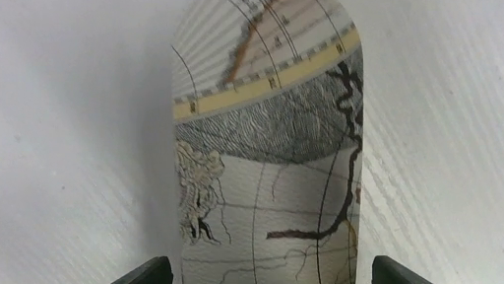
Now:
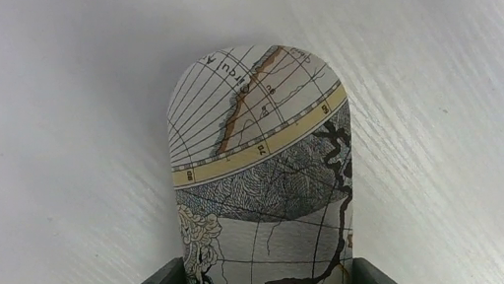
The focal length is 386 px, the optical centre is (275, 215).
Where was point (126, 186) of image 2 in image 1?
[109, 116]
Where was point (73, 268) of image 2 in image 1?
[32, 200]
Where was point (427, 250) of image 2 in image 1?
[416, 238]
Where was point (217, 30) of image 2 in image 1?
out of view
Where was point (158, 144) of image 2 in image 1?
[153, 75]
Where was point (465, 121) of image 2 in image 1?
[469, 106]
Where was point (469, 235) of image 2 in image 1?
[459, 228]
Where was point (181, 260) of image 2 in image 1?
moved
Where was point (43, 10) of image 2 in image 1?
out of view
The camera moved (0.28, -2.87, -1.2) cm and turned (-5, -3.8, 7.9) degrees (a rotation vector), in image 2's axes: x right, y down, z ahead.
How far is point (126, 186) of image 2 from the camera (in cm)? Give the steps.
Same point in image 1: (109, 116)
Lens distortion: small
Corrected for the turn = (109, 116) rotated by (5, 3.8, -7.9) degrees = (121, 105)
Disparity in y = 105 - 186 = -81 px
Pixels from centre = 105 - 215 = -110 px
Depth = (focal length * move down - pixels from centre * move ahead) / disparity = (386 * (-2.87) - (-110) * (-1.2)) / (-81) = (-1107.82 - 132) / (-81) = -1239.82 / (-81) = 15.3 cm
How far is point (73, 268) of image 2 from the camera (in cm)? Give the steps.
Same point in image 1: (32, 200)
Lens distortion: small
Corrected for the turn = (32, 200) rotated by (5, 3.8, -7.9) degrees = (64, 198)
Disparity in y = 198 - 268 = -70 px
Pixels from centre = 198 - 215 = -17 px
Depth = (focal length * move down - pixels from centre * move ahead) / disparity = (386 * (-2.87) - (-17) * (-1.2)) / (-70) = (-1107.82 - 20.4) / (-70) = -1128.22 / (-70) = 16.1 cm
